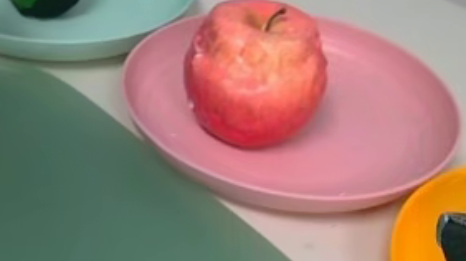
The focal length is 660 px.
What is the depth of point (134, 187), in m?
0.34
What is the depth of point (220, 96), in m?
0.34
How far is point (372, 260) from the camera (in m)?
0.31
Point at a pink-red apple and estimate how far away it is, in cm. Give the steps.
Location: (253, 55)
Edges: (256, 0), (256, 147)
Apparent size = 147 - 0 = 147 px
Physical size: about 7.9 cm
Distance from the camera = focal length * physical size / apparent size = 660 * 7.9 / 147 = 35.5 cm
